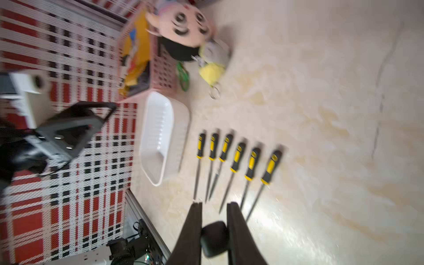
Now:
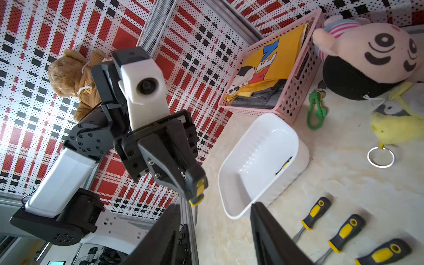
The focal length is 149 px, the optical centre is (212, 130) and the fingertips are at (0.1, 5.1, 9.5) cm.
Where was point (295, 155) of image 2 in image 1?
[173, 115]
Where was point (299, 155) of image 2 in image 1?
[177, 113]
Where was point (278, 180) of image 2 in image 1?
[173, 137]
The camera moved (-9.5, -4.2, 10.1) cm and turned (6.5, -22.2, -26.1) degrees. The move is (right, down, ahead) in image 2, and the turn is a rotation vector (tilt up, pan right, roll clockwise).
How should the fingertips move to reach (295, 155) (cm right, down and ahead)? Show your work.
Same point in image 1: (173, 115)
Lens distortion: small
Corrected for the turn = (173, 115) rotated by (-6.5, 22.2, 26.1) degrees = (236, 129)
Shift in x = 236 - 295 = -59 px
Pixels from centre = 236 - 212 = 24 px
Depth = (focal length × move right - pixels from centre × move ahead) / shift = (149 × (-9.5) - 24 × 10.1) / (-59) = (-1415.5 - 242.4) / (-59) = -1657.9 / (-59) = 28.1 cm
Right of the camera ≈ 15.6 cm
Down from the camera ≈ 4.3 cm
From the fingertips = (right, down, depth) - fingertips = (15.6, 4.3, 28.1) - (0.1, 5.1, 9.5) = (15.5, -0.8, 18.6) cm
Between the fingers? no
